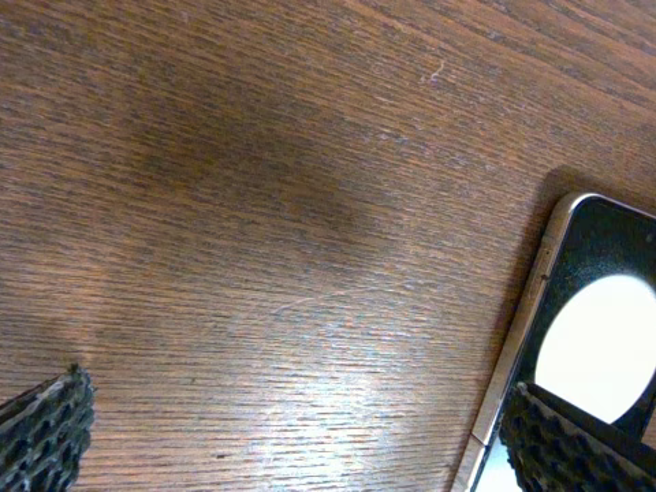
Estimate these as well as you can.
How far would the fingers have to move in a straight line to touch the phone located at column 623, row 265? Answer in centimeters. 11.5 centimeters
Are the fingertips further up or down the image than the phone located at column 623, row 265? down
